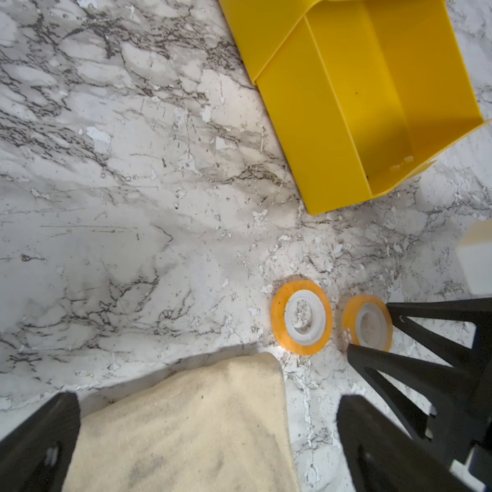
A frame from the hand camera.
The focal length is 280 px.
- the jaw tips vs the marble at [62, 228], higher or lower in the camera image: lower
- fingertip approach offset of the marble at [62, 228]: 91 millimetres
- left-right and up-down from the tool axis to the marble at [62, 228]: left 87 millimetres, up 25 millimetres
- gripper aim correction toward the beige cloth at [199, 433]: left 5 millimetres, down 85 millimetres
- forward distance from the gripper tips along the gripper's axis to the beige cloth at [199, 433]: 44 millimetres
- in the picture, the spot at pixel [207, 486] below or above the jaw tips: below
